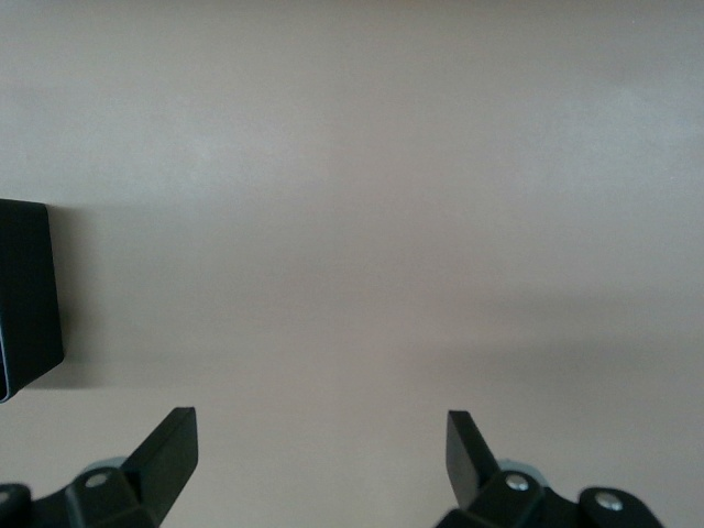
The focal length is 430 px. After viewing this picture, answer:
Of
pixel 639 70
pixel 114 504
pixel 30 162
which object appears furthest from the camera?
pixel 30 162

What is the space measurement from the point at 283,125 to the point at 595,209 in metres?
0.404

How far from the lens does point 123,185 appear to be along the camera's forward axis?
547 mm

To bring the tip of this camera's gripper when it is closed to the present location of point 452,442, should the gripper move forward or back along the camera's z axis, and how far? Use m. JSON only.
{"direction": "back", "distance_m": 0.021}

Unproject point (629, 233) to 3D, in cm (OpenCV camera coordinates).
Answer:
(34.6, -4.0, 53.2)

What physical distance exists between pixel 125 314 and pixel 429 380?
41.9cm

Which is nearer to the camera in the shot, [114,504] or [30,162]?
[114,504]

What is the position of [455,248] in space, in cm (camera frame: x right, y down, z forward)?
(12.9, -2.2, 54.3)

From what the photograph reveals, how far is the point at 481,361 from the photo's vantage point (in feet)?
1.847

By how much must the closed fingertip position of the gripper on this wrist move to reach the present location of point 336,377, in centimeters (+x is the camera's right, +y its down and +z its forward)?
(-1.4, 9.1, 41.0)

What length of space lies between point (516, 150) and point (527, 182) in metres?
0.042

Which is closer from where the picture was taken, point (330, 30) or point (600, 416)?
point (330, 30)

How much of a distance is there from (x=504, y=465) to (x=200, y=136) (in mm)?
594

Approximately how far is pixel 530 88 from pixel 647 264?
26.7 centimetres

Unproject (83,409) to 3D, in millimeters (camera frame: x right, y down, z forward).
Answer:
(-383, 203, 595)

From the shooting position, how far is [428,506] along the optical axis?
0.596 meters

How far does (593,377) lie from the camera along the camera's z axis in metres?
0.560

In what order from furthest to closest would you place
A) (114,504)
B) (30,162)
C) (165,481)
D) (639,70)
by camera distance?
(30,162)
(639,70)
(165,481)
(114,504)

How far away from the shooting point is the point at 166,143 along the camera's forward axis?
0.537 meters

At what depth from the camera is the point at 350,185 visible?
536 millimetres

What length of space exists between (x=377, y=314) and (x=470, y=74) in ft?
1.043

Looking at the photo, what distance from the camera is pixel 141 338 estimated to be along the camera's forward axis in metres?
0.576

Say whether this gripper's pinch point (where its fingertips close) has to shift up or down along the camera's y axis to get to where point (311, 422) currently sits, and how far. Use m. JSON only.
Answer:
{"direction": "down", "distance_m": 0.157}

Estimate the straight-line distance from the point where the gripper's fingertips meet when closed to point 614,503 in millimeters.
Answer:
98

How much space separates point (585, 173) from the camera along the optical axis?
52.3 centimetres

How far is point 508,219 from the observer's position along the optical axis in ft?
1.755

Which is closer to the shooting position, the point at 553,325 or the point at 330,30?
the point at 330,30
